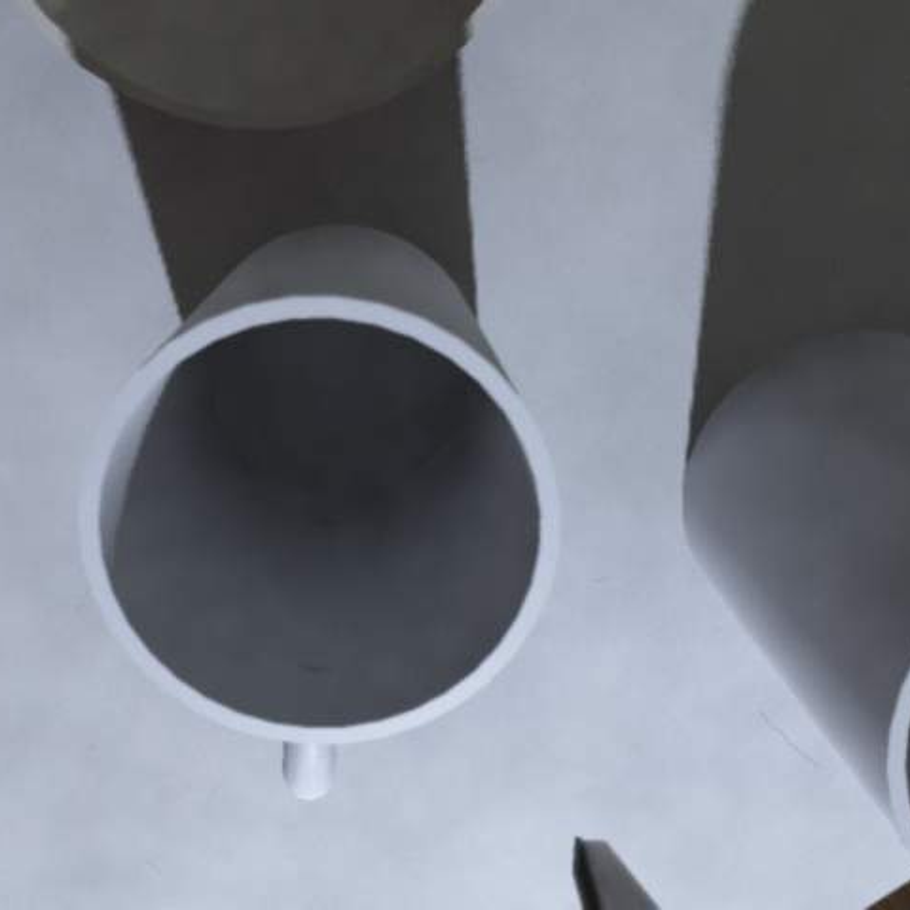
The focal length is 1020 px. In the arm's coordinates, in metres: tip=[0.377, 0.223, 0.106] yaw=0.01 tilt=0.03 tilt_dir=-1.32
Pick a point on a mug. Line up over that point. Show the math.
Mug: at (321, 501)
Spot straight below the gripper: (330, 425)
Error right in the picture ~ -0.002 m
Error up in the picture ~ -0.019 m
Picture right, in the arm's axes = (cos(yaw), sin(yaw)) = (cos(0.01), sin(0.01)) = (1.000, 0.010)
Picture up, in the arm's axes = (-sin(yaw), cos(yaw)) = (-0.010, 1.000)
Move = error right * picture right + error up * picture up = -0.002 * (1.000, 0.010) + (-0.019) * (-0.010, 1.000) = (-0.002, -0.019) m
New position = tip + move = (0.377, 0.223) + (-0.002, -0.019) = (0.375, 0.204) m
Distance to move = sqrt((-0.002)**2 + (-0.019)**2) = 0.019 m
Already lined up (within 0.02 m)? 0.019 < 0.02, so yes
